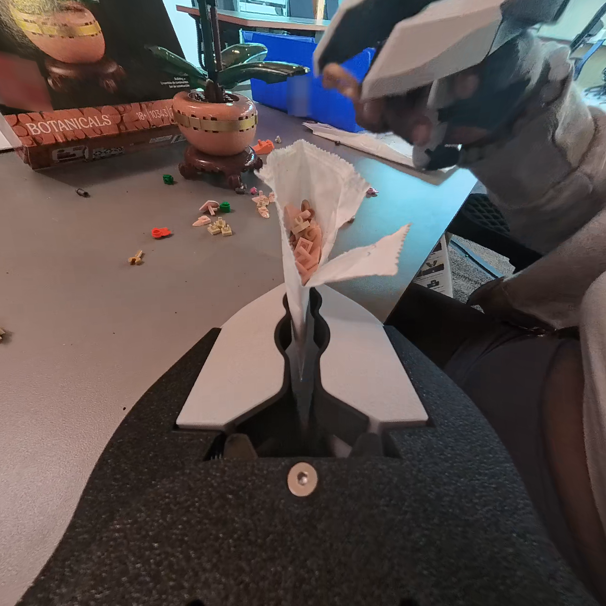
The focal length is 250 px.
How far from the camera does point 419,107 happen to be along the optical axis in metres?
0.132

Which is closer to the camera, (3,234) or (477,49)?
(477,49)

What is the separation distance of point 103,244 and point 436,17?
240 mm

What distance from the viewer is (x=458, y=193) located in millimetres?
333

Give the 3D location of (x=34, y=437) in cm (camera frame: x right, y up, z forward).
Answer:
(-11.9, -6.0, 11.3)

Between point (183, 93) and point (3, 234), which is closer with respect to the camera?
point (3, 234)

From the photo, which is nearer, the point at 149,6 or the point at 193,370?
the point at 193,370

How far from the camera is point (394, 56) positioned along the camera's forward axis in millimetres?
93

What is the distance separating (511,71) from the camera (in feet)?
0.434

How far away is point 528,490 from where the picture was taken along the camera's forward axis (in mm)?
170

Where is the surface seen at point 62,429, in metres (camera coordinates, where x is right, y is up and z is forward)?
(-0.109, -0.058, 0.116)

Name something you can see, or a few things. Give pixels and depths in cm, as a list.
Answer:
- white paper bag (314, 193): 12.1 cm
- grey table (98, 295): 16.8 cm
- dark product box (82, 131): 24.5 cm
- green plant (262, 71): 20.7 cm

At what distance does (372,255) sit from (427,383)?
4.5 cm

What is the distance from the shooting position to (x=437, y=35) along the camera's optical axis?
0.093 metres

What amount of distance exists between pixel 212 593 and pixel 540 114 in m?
0.282

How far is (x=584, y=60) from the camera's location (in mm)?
3835

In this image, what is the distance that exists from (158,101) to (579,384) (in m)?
0.469

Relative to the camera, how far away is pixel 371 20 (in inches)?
4.38
